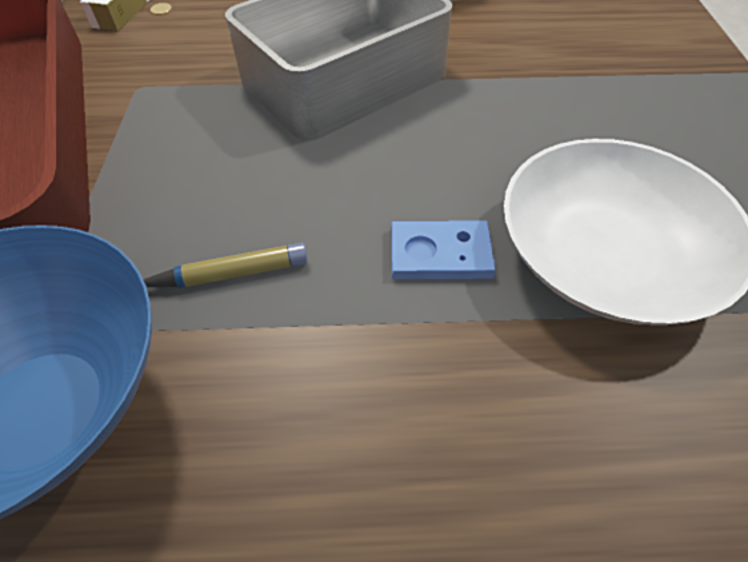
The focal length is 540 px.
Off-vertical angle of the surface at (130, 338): 42°
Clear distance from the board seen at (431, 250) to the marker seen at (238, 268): 5.4cm
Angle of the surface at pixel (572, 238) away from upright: 90°
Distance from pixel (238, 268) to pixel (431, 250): 12.4cm
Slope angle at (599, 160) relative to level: 54°
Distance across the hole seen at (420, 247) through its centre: 2.1cm
